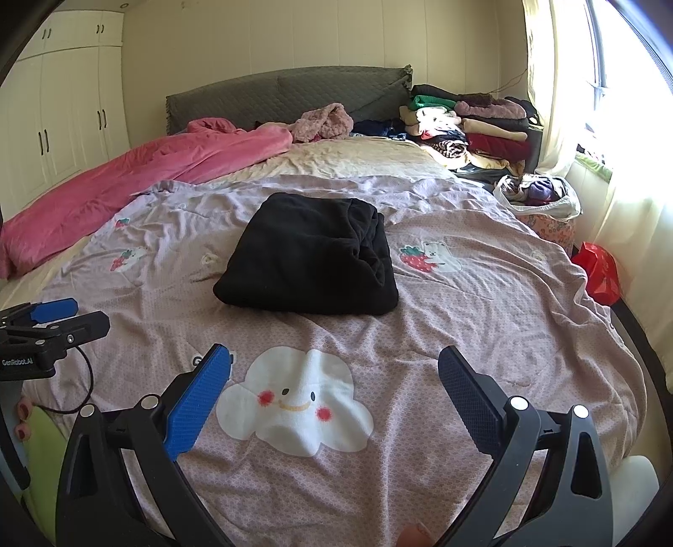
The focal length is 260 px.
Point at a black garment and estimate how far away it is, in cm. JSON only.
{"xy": [305, 255], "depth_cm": 28.8}
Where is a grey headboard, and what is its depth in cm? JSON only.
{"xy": [370, 91], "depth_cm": 165.3}
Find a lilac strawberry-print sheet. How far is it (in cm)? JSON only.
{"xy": [335, 435], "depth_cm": 17.8}
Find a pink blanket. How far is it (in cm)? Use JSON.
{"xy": [213, 149], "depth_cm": 91.7}
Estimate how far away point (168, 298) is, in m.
0.306
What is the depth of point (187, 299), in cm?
30.6
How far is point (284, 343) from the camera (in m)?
0.248
